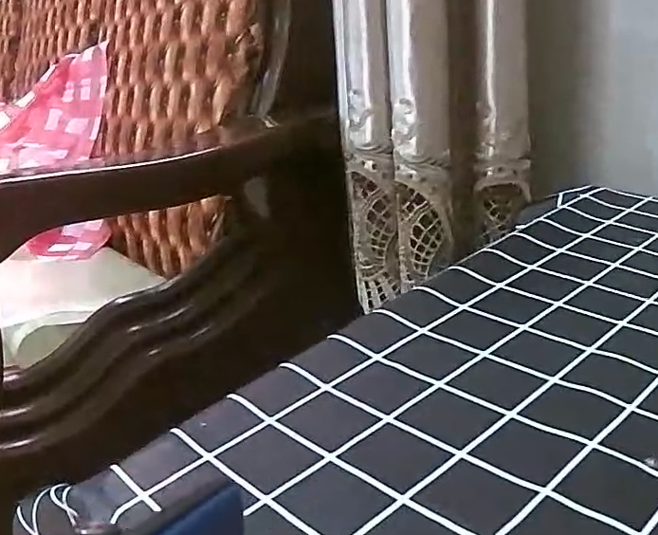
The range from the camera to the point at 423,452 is 0.316 m.
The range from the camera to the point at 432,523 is 0.272 m.
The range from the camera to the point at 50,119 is 1.079 m.
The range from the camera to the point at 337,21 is 0.672 m.
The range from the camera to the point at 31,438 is 0.609 m.
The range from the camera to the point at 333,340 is 0.426 m.
